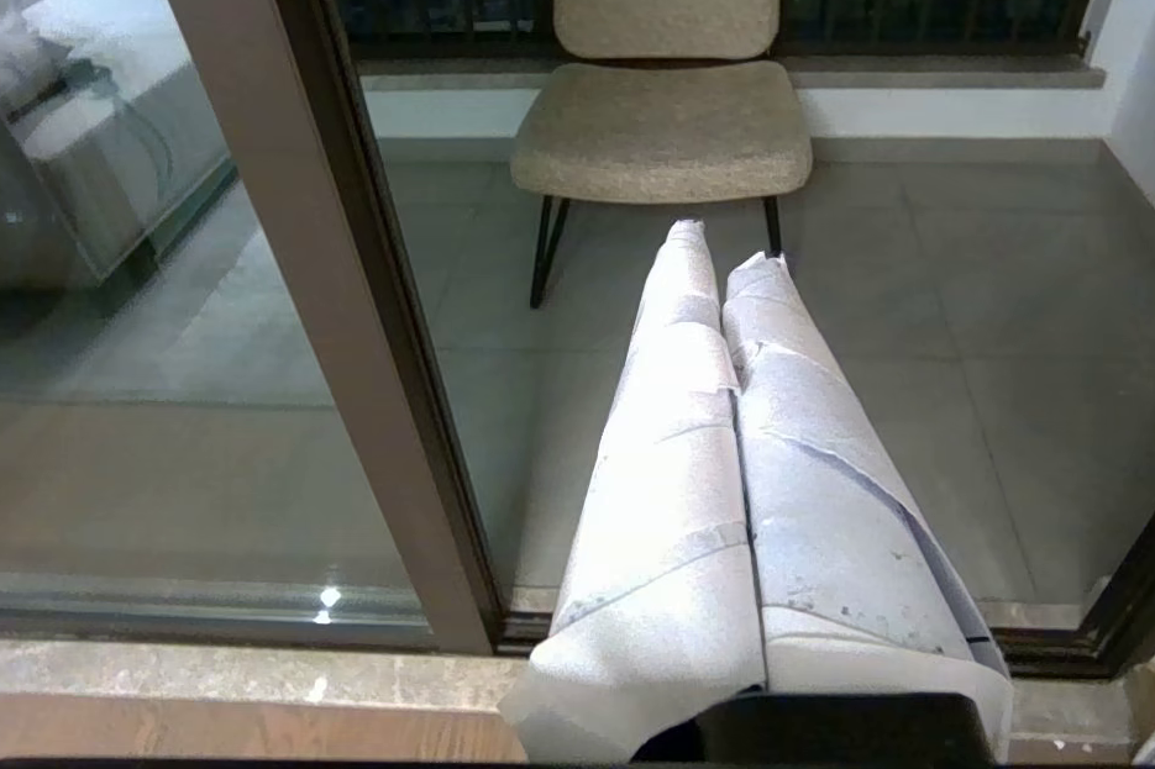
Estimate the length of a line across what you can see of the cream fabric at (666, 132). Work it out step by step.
Physical size ≈ 63.0 cm
Opposite edges: (517, 135), (806, 131)
Apparent size = sqrt((806 - 517)^2 + (135 - 131)^2) = 289 px
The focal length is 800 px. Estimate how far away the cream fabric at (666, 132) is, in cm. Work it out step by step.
Distance from the camera = focal length * physical size / apparent size = 800 * 63.0 / 289 = 174.4 cm
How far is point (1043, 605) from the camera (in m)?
1.371
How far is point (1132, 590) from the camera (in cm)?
111.7
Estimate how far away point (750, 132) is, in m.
1.742
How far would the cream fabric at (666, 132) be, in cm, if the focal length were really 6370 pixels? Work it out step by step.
Distance from the camera = focal length * physical size / apparent size = 6370 * 63.0 / 289 = 1388.6 cm
